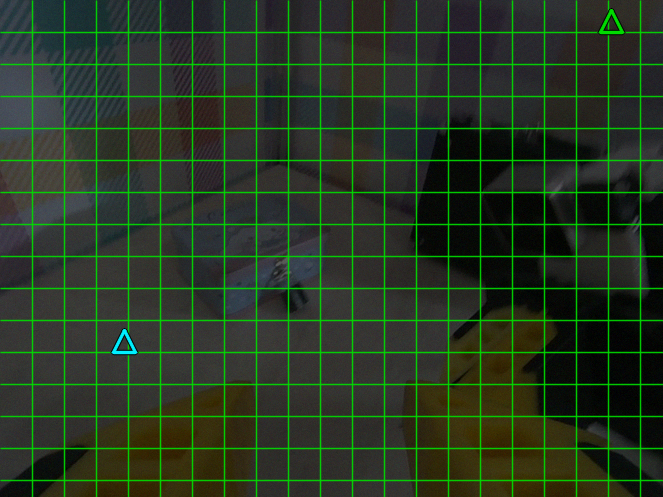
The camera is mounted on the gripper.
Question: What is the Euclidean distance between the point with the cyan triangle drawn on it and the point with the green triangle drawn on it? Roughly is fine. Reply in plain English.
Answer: They're about 28 inches apart.

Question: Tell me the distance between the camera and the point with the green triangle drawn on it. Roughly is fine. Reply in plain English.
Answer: About 20 inches from the camera.

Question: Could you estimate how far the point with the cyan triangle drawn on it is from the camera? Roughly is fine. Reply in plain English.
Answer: Somewhere near 18 inches.

